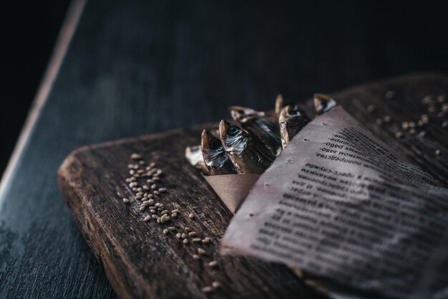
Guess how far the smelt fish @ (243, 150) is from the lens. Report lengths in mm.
336 mm
